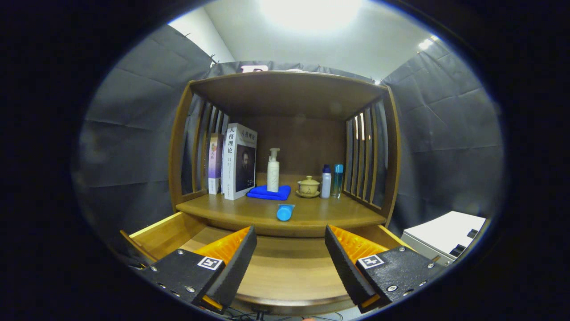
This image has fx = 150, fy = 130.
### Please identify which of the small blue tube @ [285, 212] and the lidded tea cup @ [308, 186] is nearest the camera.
the small blue tube

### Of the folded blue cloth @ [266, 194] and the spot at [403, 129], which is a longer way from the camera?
the spot at [403, 129]

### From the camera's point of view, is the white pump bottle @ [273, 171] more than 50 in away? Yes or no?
no

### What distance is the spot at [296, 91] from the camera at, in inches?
about 14.8 in

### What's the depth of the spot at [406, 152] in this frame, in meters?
about 0.884 m

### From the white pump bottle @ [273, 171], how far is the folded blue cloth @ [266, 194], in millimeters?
about 104 mm

